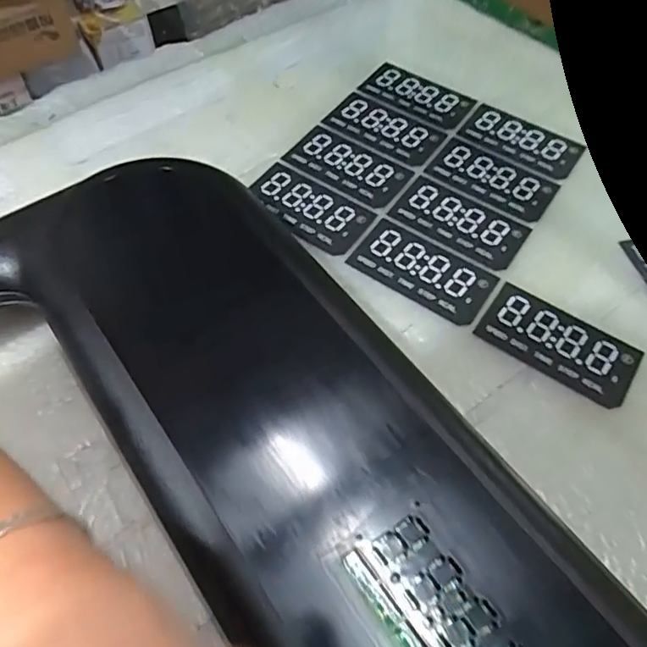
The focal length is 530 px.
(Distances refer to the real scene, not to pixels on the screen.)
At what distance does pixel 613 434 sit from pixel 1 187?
43.9 centimetres

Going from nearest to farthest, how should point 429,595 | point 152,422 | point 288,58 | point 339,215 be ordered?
point 429,595 < point 152,422 < point 339,215 < point 288,58

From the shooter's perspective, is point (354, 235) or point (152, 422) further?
point (354, 235)

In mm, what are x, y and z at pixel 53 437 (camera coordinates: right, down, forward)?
(-149, 63, 290)

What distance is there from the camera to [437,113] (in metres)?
0.440

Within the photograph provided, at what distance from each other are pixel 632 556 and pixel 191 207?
319 millimetres

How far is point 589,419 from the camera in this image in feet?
0.979

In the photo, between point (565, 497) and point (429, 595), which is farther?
point (565, 497)

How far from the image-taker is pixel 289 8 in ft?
1.674

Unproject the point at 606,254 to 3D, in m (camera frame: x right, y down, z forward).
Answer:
(0.194, -0.047, 0.360)

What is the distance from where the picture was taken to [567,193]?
39.2 cm

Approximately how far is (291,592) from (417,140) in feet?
1.118

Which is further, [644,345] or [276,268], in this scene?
[276,268]

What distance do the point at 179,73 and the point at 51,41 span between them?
1.180 m

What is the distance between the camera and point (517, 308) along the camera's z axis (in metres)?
0.337

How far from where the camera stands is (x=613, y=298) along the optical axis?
34.3 centimetres

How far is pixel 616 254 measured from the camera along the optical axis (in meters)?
0.361

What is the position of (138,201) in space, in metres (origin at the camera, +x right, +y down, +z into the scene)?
(-0.118, -0.077, 0.335)

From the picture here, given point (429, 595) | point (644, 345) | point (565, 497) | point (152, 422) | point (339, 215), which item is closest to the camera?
point (429, 595)

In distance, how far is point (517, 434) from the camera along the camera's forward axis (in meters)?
0.295

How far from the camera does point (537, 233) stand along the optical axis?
37.0 cm

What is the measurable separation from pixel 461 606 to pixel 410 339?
0.155 m

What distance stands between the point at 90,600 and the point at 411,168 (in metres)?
0.347
